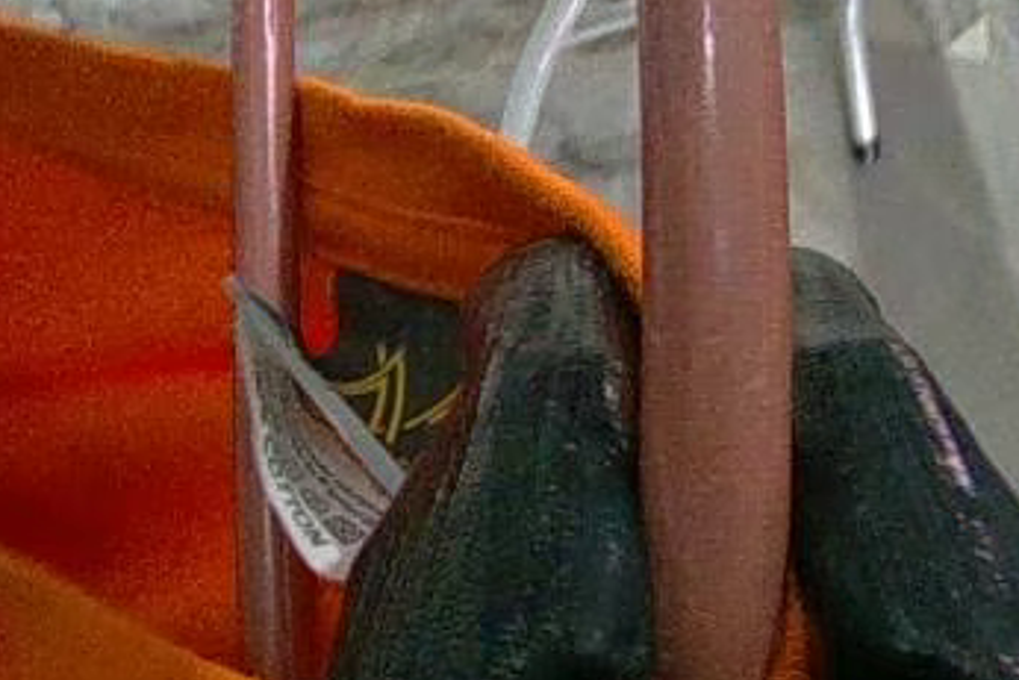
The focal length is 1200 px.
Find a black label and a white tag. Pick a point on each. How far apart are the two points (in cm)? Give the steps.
Black label: at (381, 348), depth ≈ 12.1 cm
White tag: at (316, 457), depth ≈ 11.2 cm
Gap across the image ≈ 1.1 cm
Depth gap = 12.1 - 11.2 = 0.9 cm
Total distance = √(gap across the image² + depth gap²) = √(1.1² + 0.9²) = 1.4 cm
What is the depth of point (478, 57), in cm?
97.4
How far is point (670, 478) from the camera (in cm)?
6.5
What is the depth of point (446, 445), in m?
0.069
